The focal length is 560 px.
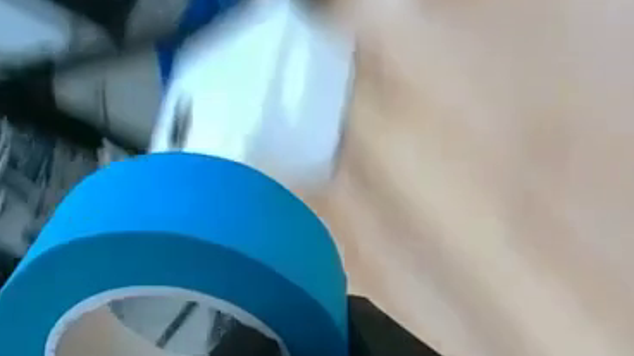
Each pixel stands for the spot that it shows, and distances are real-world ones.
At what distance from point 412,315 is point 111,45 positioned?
394 millimetres

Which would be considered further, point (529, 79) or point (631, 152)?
point (529, 79)

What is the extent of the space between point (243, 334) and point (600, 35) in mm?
293

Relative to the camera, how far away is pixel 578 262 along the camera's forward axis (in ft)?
0.891

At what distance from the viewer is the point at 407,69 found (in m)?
0.420

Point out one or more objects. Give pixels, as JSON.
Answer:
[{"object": "blue tape roll", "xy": [171, 301]}]

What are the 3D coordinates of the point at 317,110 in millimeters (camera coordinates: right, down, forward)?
(-1, -51, 442)

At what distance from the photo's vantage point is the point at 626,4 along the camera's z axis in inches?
12.14

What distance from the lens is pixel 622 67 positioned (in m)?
0.296

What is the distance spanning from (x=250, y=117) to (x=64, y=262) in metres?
0.330

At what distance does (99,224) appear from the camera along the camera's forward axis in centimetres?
8.0

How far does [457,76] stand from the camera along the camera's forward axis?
379mm

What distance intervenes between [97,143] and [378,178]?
1.094 ft

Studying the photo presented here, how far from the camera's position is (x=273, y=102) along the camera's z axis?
1.352 ft

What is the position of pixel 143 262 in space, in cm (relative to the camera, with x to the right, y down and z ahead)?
(-2.6, 1.2, 7.9)

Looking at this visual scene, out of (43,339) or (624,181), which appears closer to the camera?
(43,339)

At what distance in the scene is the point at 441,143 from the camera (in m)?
0.367

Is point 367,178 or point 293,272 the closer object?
point 293,272
